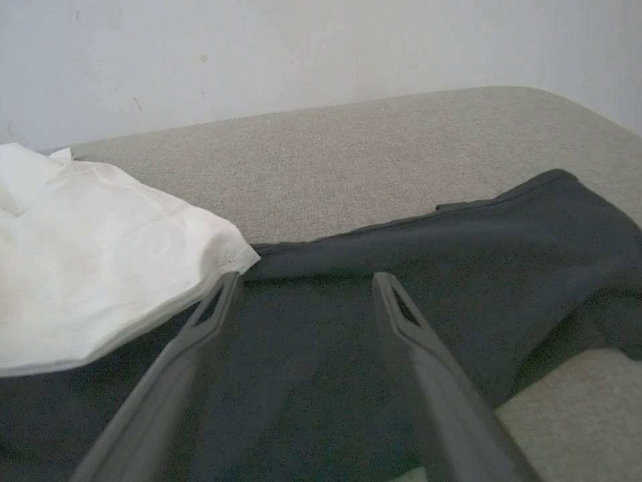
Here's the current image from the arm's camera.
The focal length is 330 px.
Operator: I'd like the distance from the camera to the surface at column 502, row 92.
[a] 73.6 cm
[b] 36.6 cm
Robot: b
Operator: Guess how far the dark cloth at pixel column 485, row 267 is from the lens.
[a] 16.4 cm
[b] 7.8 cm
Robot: a
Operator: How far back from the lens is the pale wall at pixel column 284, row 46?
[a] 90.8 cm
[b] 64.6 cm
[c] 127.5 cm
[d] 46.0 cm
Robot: d
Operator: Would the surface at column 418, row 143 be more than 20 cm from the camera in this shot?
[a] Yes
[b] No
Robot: a
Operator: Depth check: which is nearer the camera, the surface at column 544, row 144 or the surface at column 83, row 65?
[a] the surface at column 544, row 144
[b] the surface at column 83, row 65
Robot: a
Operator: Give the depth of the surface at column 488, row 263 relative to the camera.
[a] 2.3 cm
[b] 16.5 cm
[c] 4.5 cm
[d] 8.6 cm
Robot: b
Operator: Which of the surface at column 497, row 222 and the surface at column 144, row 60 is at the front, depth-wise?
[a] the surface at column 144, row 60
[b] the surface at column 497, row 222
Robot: b
